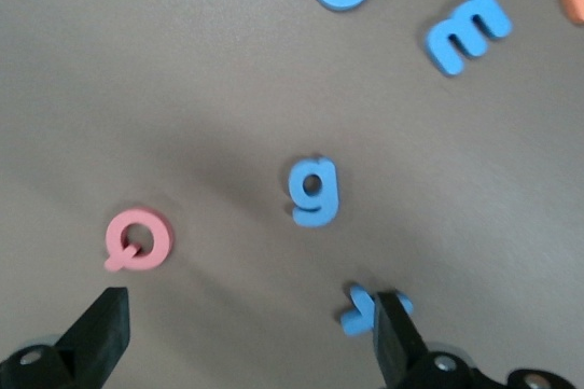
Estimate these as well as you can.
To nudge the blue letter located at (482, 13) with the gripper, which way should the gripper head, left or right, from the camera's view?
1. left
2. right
2. right
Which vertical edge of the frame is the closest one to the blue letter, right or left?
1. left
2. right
2. right
